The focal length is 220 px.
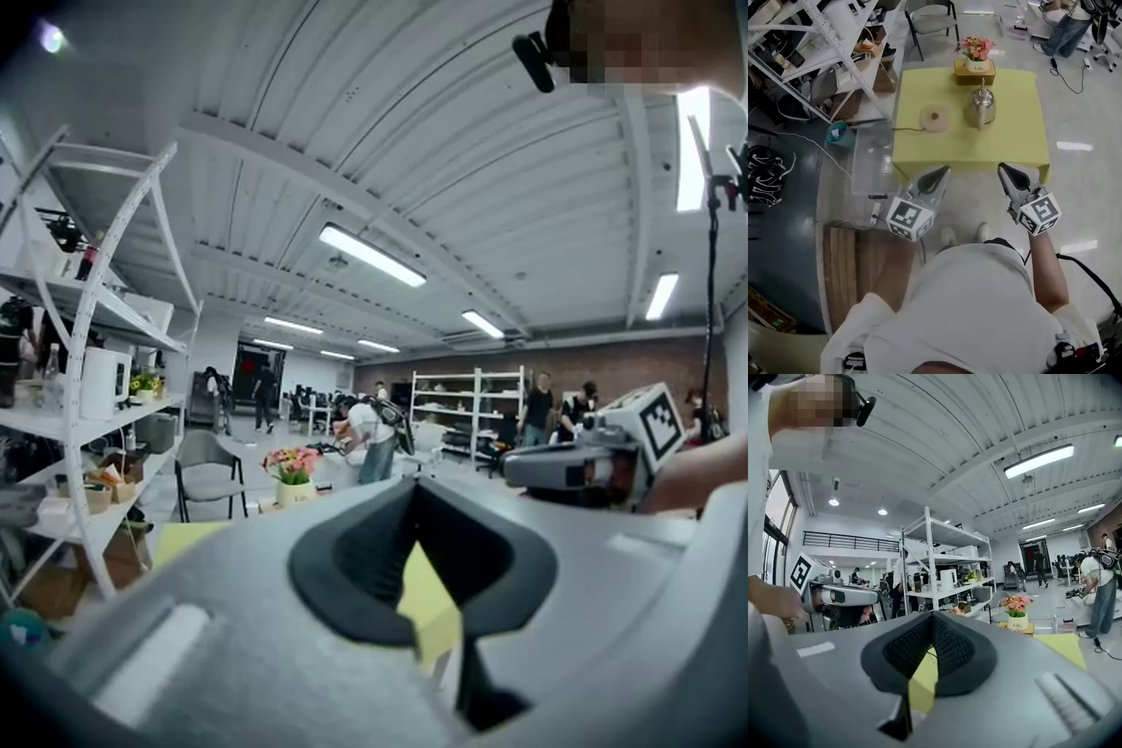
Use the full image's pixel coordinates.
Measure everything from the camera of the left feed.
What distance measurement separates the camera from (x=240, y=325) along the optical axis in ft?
16.819

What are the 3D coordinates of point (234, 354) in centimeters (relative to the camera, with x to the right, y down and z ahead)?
(-344.4, -46.8, 509.6)

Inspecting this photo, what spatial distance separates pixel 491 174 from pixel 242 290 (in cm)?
429.5

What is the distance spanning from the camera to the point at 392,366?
20.959 feet

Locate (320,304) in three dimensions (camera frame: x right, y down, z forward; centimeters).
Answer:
(-106.9, -135.8, 424.2)

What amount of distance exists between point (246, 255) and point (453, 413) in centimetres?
501.4

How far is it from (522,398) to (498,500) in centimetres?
445.9

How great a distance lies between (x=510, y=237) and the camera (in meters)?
1.751

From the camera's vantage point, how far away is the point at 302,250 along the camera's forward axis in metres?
2.567

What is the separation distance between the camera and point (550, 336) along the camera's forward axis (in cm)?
351.7

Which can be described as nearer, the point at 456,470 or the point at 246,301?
the point at 456,470

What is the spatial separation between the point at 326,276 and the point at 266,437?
11.625 ft

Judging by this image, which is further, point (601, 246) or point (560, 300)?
point (560, 300)

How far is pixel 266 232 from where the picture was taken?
2.248 metres

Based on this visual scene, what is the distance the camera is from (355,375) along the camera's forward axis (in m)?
5.911

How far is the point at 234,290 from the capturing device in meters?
3.854

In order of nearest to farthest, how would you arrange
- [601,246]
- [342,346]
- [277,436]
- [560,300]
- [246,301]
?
[601,246] < [560,300] < [246,301] < [277,436] < [342,346]
